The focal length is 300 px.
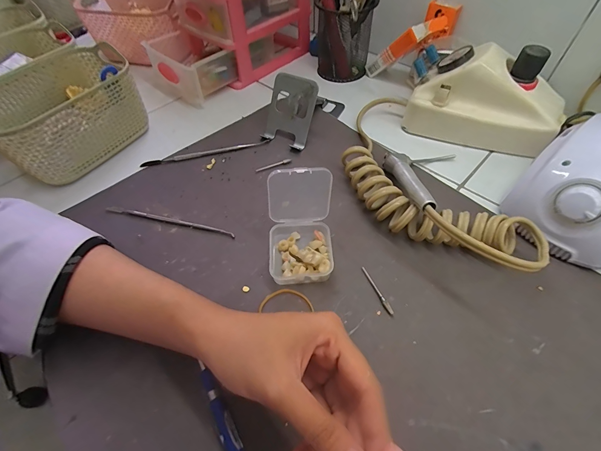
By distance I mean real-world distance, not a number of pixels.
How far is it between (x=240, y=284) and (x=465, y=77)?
33.0cm

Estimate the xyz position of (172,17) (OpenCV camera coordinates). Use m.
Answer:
(-0.197, -0.321, 0.461)

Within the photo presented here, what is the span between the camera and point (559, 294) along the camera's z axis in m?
0.250

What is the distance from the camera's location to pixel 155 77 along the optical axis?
1.549 feet

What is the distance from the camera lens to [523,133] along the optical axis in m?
0.335

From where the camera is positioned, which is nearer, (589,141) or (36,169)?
(589,141)

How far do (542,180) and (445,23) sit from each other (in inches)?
9.47

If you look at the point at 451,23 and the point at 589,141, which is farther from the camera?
the point at 451,23

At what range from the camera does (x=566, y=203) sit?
0.793 feet

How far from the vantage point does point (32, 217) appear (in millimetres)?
232

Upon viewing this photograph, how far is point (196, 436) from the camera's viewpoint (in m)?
0.203

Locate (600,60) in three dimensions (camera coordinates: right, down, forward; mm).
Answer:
(331, -181, 330)

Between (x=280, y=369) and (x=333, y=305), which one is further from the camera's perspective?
(x=333, y=305)

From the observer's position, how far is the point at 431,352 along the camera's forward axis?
230mm

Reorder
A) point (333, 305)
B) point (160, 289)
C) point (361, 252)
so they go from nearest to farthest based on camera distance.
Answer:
point (160, 289), point (333, 305), point (361, 252)

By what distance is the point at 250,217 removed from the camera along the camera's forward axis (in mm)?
313

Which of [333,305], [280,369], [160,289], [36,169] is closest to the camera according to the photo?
[280,369]

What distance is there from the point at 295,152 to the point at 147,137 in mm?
205

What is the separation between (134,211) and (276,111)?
0.203m

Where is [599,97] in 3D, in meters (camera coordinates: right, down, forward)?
(0.347, -0.148, 0.347)

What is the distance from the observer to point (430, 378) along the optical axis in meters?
0.220

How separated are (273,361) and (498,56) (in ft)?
1.271

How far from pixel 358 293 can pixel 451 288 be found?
81 mm
